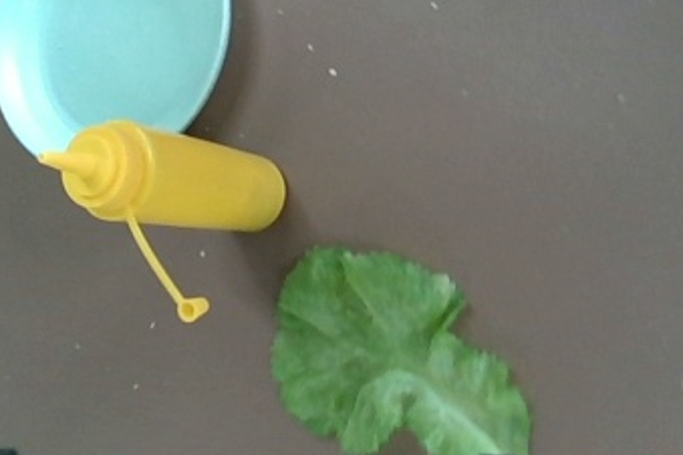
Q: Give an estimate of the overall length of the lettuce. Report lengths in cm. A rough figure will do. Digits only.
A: 14
